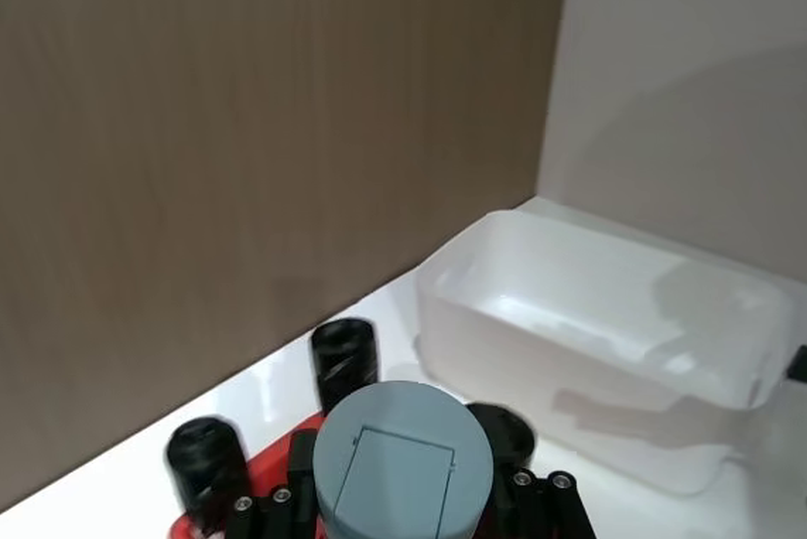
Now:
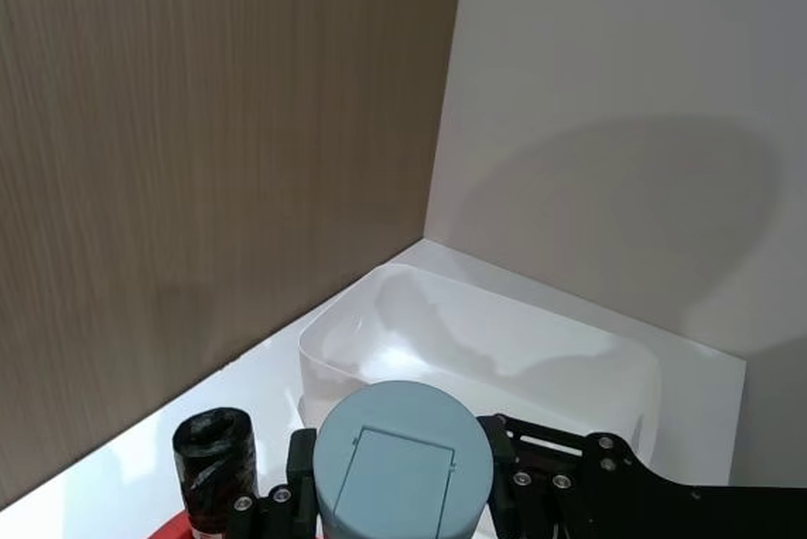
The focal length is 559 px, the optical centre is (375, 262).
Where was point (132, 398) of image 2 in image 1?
[268, 329]
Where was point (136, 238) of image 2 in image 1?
[271, 184]
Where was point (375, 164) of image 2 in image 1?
[485, 119]
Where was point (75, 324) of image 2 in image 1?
[223, 258]
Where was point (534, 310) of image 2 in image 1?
[649, 251]
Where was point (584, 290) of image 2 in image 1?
[708, 243]
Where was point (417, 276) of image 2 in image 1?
[528, 222]
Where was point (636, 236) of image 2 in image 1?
[768, 182]
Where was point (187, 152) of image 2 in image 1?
[313, 105]
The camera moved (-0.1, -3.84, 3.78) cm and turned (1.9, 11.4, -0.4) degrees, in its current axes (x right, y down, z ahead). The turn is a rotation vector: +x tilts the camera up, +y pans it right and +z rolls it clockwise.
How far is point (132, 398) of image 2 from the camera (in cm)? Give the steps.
Same point in image 1: (268, 329)
Lens distortion: small
Without the rotation = (268, 329) rotated by (-1.9, -11.4, 0.4) degrees = (145, 351)
Shift in y = 351 - 398 = -47 px
Pixels from centre = 351 - 262 = 89 px
Depth = (focal length * move down - pixels from centre * move ahead) / shift = (559 * (-3.84) - 89 * 3.78) / (-47) = (-2146.56 - 336.42) / (-47) = -2482.98 / (-47) = 52.8 cm
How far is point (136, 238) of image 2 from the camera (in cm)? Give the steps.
Same point in image 1: (271, 184)
Lens distortion: small
Without the rotation = (271, 184) rotated by (-1.9, -11.4, 0.4) degrees = (151, 198)
Shift in y = 198 - 238 = -40 px
Pixels from centre = 198 - 262 = -64 px
Depth = (focal length * move down - pixels from centre * move ahead) / shift = (559 * (-3.84) - (-64) * 3.78) / (-40) = (-2146.56 - (-241.92)) / (-40) = -1904.64 / (-40) = 47.6 cm
